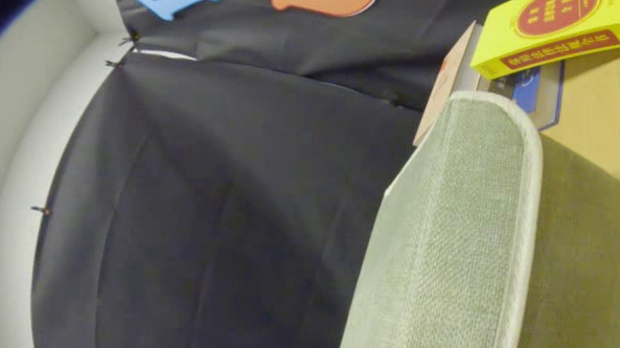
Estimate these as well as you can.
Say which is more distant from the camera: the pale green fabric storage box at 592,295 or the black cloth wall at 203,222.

the black cloth wall

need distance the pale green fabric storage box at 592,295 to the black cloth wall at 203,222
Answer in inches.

about 39.7 in

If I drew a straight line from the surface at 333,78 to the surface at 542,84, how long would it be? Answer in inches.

about 30.3 in

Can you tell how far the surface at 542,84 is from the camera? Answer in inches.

about 13.9 in

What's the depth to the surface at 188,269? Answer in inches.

about 38.5 in

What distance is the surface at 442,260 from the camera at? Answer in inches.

about 4.5 in

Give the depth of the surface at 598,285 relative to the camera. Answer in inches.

about 4.9 in

